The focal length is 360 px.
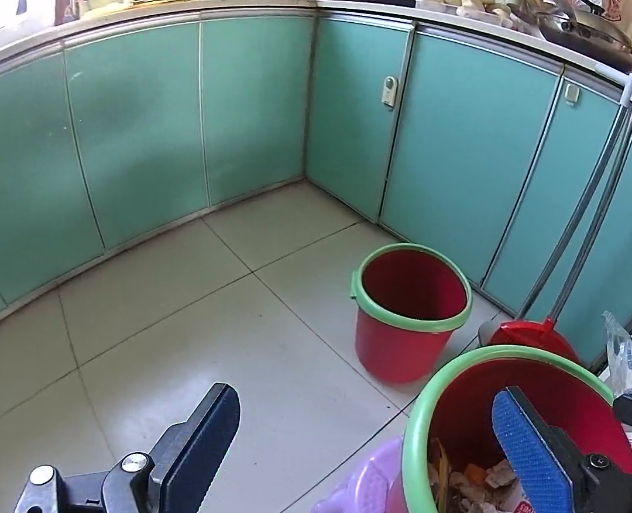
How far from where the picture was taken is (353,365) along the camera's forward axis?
84.6cm

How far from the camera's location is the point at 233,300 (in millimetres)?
994

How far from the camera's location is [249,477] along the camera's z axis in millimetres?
623

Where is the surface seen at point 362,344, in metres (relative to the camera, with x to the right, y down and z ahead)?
(0.103, 0.199, 0.788)

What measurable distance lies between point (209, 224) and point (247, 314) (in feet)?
1.51

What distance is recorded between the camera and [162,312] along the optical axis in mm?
946

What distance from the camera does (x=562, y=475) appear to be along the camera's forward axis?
0.06 metres

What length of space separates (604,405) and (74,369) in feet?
3.58

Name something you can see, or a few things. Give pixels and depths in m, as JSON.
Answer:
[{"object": "purple stool", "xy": [354, 510], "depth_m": 0.402}]

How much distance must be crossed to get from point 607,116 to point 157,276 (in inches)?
50.34

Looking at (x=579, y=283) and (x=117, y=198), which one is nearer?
(x=579, y=283)

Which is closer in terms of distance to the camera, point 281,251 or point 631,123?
point 631,123

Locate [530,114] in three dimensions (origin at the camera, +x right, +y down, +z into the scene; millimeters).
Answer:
(492, -352, 695)

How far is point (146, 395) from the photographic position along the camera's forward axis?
74.7 centimetres

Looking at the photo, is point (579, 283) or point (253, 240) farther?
point (253, 240)

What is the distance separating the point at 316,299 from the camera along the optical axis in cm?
101.6

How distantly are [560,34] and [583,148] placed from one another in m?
0.32

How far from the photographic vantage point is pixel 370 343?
75.0 centimetres
